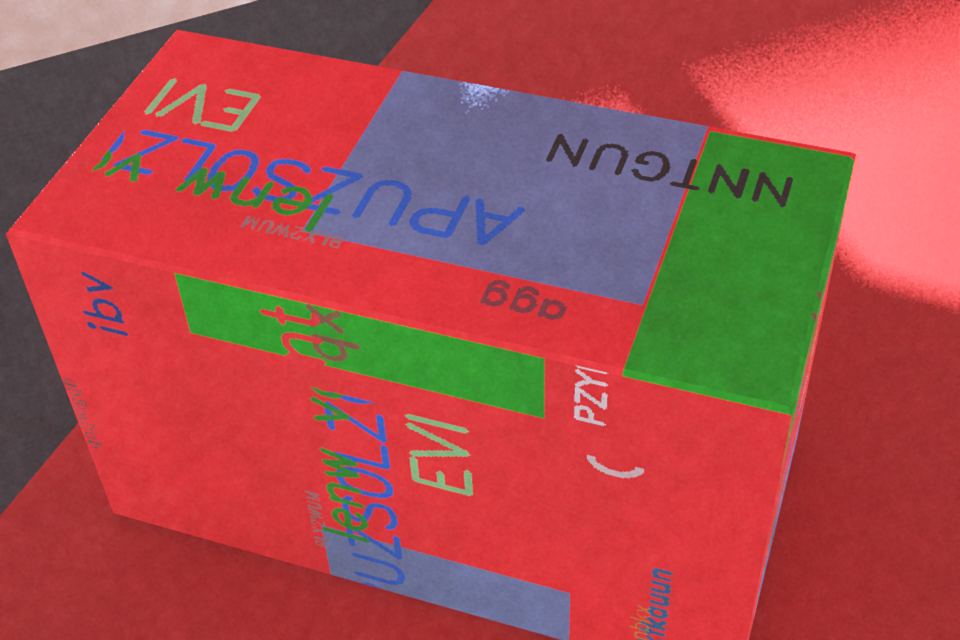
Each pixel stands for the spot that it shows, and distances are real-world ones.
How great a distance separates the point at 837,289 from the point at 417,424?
134mm

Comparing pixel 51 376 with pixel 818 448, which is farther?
pixel 51 376

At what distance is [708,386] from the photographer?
19.6 centimetres

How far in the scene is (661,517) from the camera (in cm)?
22.0

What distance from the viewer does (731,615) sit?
23.3 centimetres

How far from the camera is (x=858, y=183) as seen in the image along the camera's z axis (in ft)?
1.125

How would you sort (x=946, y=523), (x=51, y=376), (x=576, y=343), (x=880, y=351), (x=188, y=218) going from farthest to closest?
(x=51, y=376) > (x=880, y=351) > (x=946, y=523) > (x=188, y=218) > (x=576, y=343)

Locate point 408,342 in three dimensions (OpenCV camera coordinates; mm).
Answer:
(-11, 3, 210)

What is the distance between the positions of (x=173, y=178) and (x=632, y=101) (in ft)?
0.554

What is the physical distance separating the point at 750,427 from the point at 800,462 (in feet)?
0.302

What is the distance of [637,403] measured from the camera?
0.202m

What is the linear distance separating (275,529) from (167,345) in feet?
0.162

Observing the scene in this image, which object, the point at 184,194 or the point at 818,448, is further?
the point at 818,448

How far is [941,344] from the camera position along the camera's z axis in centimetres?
30.5

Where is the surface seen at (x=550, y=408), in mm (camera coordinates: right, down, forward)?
(11, 13, 210)

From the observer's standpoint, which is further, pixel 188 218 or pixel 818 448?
pixel 818 448

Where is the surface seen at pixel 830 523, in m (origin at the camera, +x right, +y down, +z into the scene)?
(0.069, 0.040, 0.274)

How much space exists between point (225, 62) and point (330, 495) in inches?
3.20

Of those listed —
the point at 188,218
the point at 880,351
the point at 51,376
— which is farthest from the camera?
the point at 51,376

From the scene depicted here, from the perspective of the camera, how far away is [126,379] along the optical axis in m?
0.243

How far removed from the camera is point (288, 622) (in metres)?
0.262

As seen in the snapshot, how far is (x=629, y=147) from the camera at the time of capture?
233 mm
